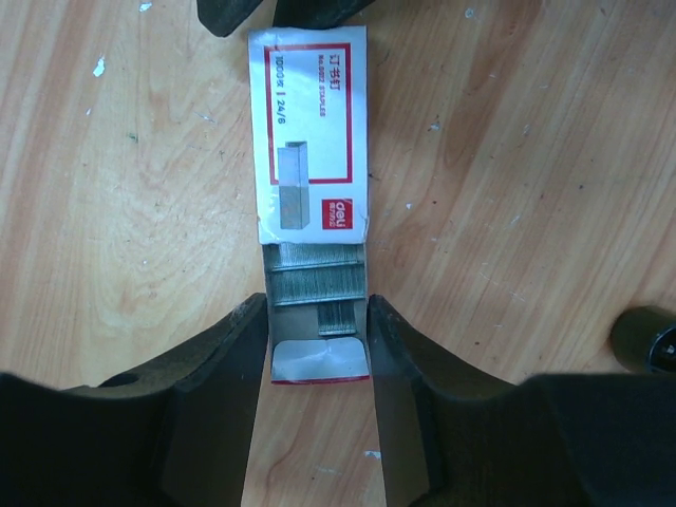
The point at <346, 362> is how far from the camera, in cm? 14.8 centimetres
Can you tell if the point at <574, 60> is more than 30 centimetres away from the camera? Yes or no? No
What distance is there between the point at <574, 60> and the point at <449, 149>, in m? 0.053 metres
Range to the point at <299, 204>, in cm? 13.5 centimetres
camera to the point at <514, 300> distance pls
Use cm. 15.9 centimetres
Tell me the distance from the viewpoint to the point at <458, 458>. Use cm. 5.5 centimetres
